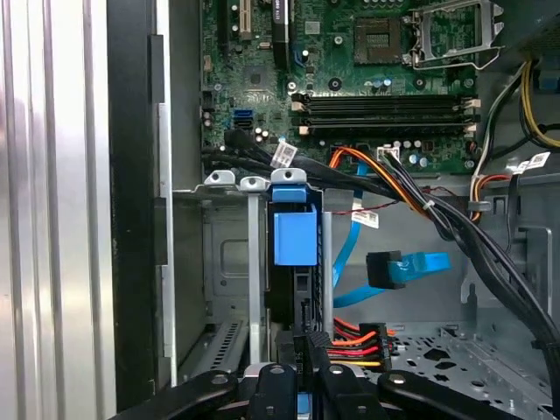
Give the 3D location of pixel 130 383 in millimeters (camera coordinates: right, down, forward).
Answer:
(-68, 78, 159)

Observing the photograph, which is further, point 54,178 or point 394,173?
point 54,178

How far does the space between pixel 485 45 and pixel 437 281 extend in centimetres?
20.8

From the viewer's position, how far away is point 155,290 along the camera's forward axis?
16.1 centimetres

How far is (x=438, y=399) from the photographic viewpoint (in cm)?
9.8

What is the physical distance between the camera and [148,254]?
6.21 inches

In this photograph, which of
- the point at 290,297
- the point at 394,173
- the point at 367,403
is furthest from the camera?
the point at 394,173

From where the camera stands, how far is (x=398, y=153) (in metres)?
0.285

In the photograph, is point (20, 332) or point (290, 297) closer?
point (290, 297)

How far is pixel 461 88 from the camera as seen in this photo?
1.000 feet

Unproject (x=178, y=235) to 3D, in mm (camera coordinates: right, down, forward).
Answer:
(-71, 16, 250)

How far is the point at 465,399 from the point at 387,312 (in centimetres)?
24.0

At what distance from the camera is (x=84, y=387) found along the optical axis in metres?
0.342

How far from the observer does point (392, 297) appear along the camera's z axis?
1.076 feet

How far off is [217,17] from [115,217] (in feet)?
0.760

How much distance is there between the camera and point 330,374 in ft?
0.362

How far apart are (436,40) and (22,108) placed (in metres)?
0.396

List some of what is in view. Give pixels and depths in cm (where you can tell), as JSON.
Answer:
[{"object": "disk", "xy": [295, 263], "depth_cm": 17.2}, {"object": "blue data cable", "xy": [411, 267]}, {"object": "motherboard", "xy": [350, 71], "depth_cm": 30.8}]
